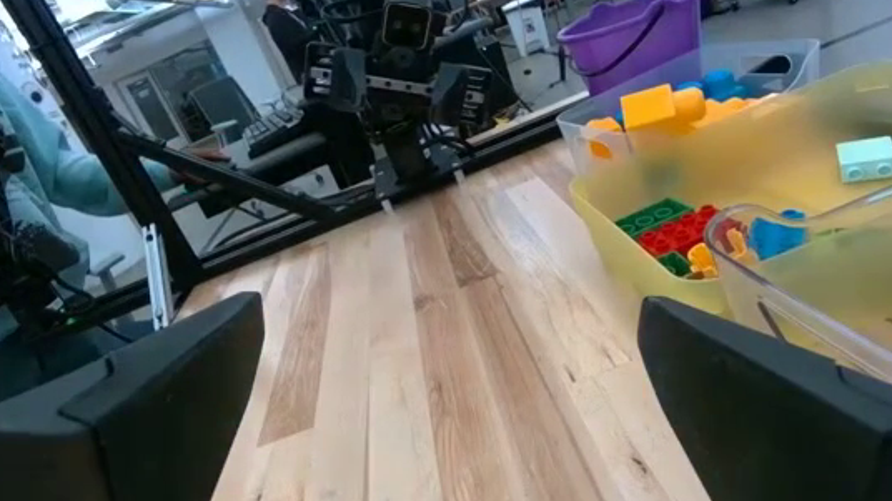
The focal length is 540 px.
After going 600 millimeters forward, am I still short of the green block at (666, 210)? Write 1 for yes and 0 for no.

0

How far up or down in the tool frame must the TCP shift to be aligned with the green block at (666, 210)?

83 millimeters down

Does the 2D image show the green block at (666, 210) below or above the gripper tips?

Above

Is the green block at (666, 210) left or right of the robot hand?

Right

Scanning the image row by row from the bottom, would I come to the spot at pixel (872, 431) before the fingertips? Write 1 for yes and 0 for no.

1

